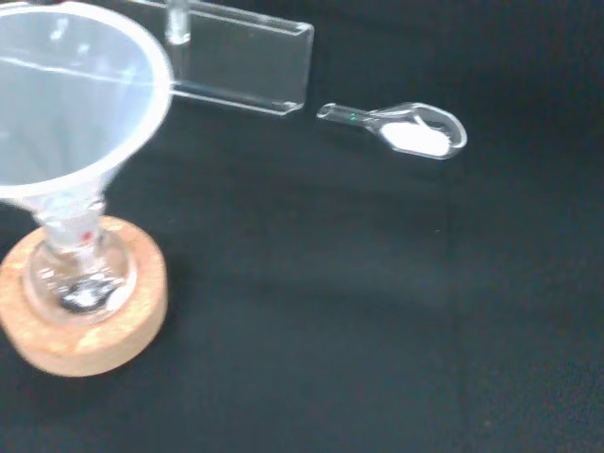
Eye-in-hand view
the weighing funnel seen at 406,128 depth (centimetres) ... 43
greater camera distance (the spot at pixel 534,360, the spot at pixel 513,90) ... spot at pixel 513,90
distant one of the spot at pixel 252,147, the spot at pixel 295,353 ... spot at pixel 252,147
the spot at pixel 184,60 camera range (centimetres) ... 43
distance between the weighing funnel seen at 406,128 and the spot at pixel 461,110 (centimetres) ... 6
